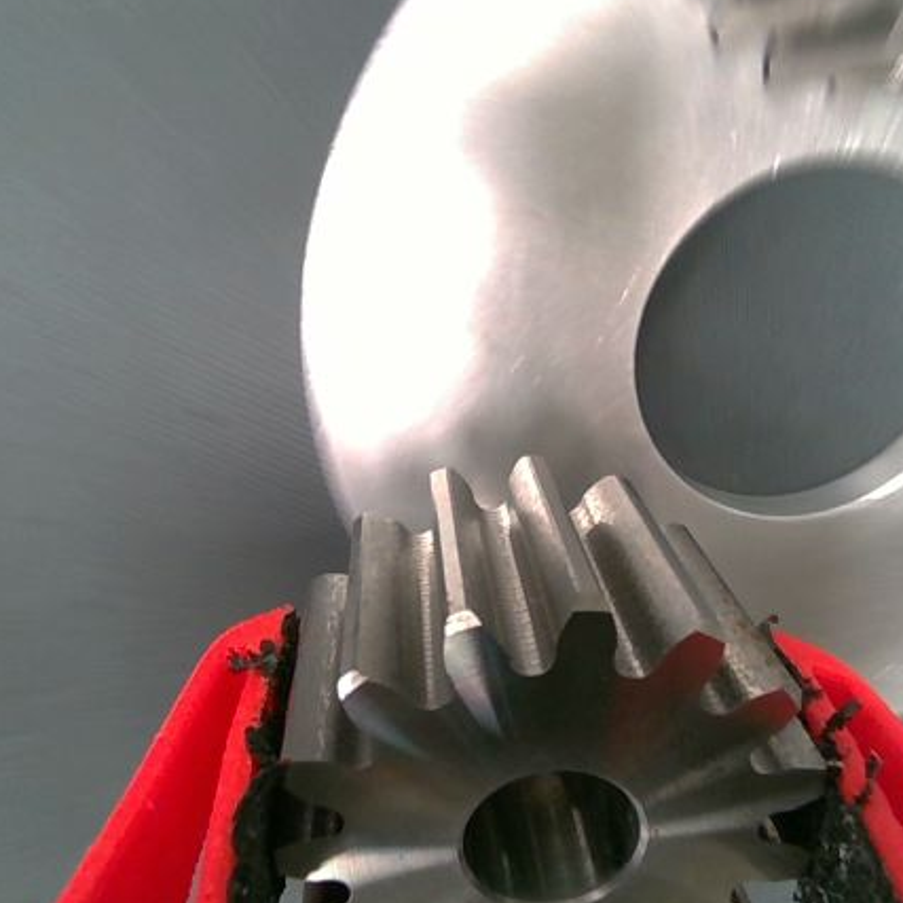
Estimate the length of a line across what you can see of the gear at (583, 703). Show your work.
Physical span ≈ 4.4 cm
Opposite edges: (290, 703), (798, 703)
Span in pixels = 798 - 290 = 508 px
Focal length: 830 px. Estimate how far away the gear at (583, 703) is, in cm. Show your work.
Depth = focal length × physical span / span in pixels = 830 × 4.4 / 508 = 7.2 cm
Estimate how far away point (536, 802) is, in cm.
8.0
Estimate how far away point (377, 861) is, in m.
0.073
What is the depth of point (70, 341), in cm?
11.0
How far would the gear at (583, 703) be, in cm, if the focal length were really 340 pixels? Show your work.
Depth = focal length × physical span / span in pixels = 340 × 4.4 / 508 = 2.9 cm
